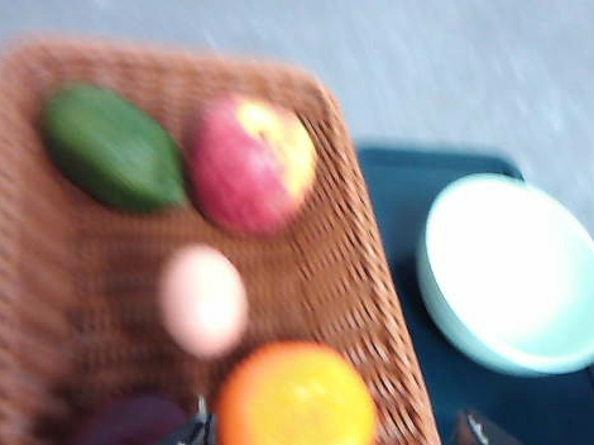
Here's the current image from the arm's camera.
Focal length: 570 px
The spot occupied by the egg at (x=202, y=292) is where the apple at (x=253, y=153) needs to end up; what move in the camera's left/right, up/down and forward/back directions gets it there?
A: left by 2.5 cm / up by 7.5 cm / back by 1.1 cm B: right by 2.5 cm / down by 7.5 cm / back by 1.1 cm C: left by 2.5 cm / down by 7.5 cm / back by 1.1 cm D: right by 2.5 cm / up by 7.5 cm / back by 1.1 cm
C
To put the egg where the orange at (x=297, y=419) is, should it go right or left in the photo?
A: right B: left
A
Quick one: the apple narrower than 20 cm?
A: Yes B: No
A
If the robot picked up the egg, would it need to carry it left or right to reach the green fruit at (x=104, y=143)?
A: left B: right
A
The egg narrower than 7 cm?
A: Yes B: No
A
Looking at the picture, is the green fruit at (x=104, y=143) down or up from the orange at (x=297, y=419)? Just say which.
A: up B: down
A
